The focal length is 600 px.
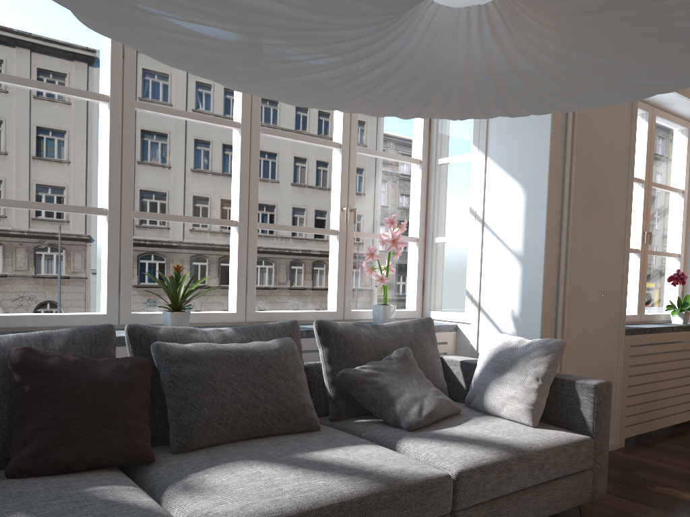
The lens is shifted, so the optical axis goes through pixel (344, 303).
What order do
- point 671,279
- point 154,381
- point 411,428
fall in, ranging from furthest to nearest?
point 671,279
point 411,428
point 154,381

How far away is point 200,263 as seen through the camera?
169 ft

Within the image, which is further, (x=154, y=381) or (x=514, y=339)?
(x=514, y=339)

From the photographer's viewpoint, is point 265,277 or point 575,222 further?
point 265,277

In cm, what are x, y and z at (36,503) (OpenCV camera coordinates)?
(-86, 56, 166)

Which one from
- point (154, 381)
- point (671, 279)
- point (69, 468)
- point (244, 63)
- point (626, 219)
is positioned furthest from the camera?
point (671, 279)

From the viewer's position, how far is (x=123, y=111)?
2846 millimetres

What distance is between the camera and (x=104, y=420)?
2.02 metres

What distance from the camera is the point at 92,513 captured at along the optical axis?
5.28 ft

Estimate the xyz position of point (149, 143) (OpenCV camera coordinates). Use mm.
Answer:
(-16602, -13602, 50538)

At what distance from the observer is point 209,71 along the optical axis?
107 centimetres

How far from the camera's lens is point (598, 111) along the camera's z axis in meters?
3.65

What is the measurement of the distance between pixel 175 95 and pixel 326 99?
5415 cm

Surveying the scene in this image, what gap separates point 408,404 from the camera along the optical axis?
2.69 metres

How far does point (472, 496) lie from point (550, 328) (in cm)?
157

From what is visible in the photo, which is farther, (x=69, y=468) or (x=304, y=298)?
(x=304, y=298)

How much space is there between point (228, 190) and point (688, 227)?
4934cm

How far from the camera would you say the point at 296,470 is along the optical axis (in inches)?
79.7

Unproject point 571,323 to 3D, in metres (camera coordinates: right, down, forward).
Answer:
(1.37, 0.12, 3.60)

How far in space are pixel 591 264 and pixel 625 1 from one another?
322cm

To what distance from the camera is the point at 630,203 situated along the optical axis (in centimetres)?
393

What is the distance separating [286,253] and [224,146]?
10.6 meters

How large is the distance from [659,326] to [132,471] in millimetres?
3783
